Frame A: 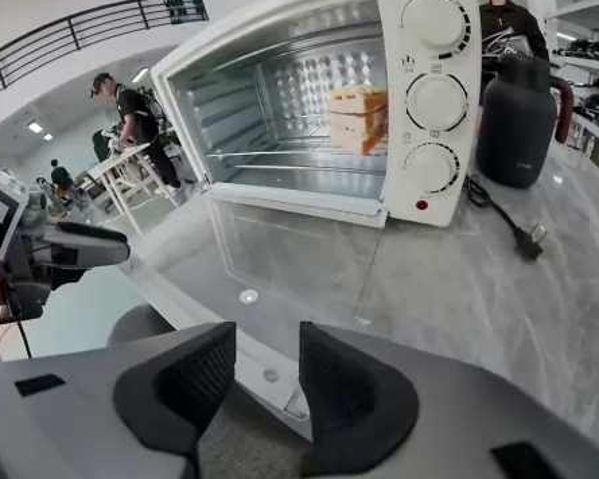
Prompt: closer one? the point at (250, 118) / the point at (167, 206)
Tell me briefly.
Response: Should be the point at (250, 118).

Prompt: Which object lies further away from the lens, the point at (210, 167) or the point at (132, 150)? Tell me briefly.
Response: The point at (132, 150) is further away.

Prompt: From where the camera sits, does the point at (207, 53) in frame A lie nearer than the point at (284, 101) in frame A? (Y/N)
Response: Y

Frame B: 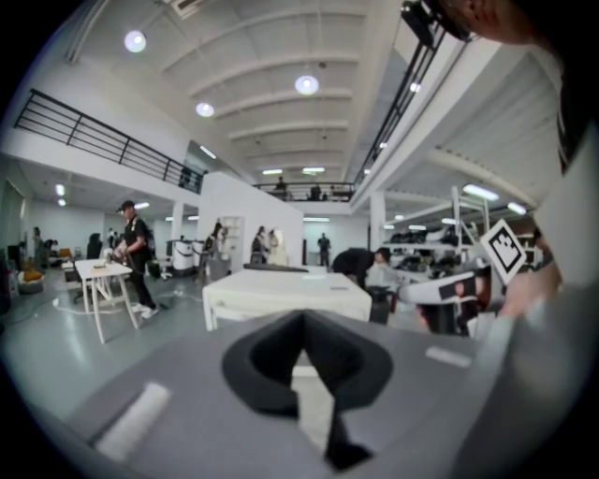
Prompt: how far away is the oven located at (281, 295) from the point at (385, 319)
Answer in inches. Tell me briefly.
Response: Roughly 19.4 in.

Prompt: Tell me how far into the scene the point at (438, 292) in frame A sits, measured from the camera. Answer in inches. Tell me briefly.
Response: Depth: 7.5 in.

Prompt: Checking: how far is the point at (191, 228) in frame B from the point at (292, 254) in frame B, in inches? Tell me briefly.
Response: Around 219.7 in.

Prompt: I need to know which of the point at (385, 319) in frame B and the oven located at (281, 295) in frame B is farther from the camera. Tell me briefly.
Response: The point at (385, 319) in frame B lies farther out.

